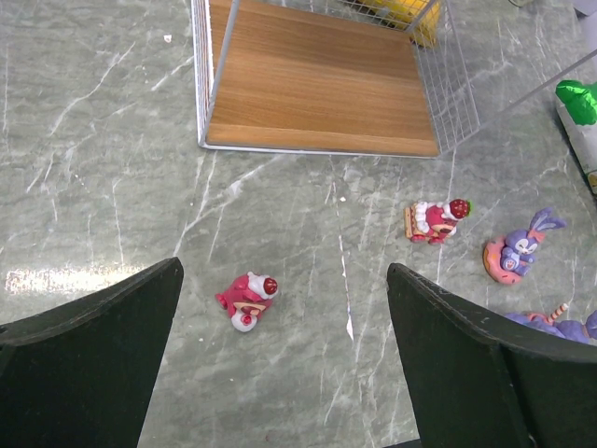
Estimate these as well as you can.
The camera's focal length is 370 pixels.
Is the target, the pink-red round toy at (x=249, y=294), left or right of where the fingers are? Format: JSON
Answer:
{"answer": "left"}
Determine the axial distance between the fingertips and the pink-red round toy at (x=249, y=294). Use metres. Format: JSON
Answer:
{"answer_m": 0.062}
